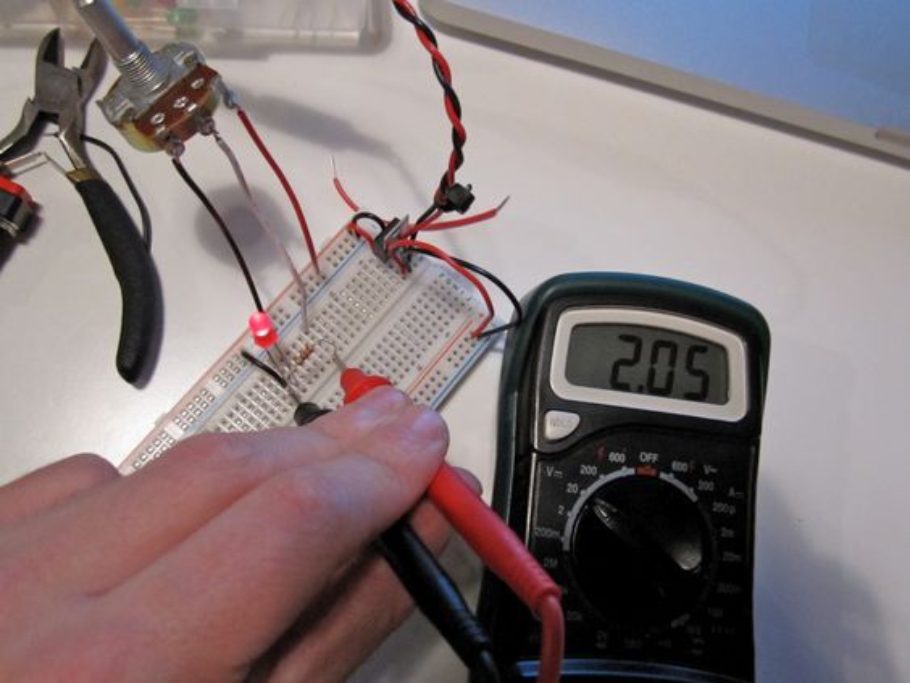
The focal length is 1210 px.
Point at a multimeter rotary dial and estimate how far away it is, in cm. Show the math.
Position in the image: (639, 549)
Endpoints: (618, 472), (659, 625)
Apparent size = √((659 − 618)² + (625 − 472)²) = 158 px
Actual size ≈ 4.3 cm
Depth = focal length × actual size ÷ apparent size = 1210 × 4.3 ÷ 158 = 32.9 cm
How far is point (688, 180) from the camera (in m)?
0.408
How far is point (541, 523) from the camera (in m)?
0.329
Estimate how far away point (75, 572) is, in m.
0.268
